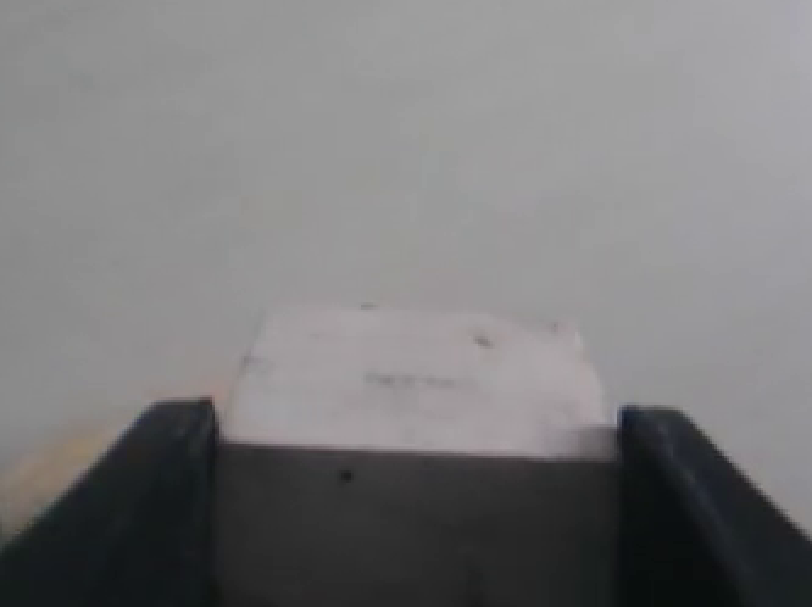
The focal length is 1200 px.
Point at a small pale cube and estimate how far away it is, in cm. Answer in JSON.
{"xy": [415, 520], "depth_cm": 9.8}
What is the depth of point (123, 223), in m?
0.411
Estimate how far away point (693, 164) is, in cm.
46.1
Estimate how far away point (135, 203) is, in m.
0.413
